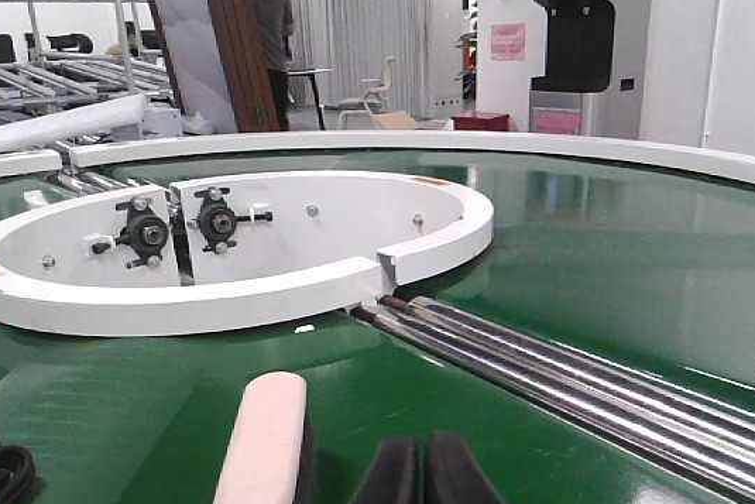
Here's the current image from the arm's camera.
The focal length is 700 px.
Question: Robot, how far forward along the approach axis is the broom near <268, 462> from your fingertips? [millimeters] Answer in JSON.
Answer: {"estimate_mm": 190}

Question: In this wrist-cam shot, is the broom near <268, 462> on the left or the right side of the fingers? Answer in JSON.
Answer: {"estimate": "left"}

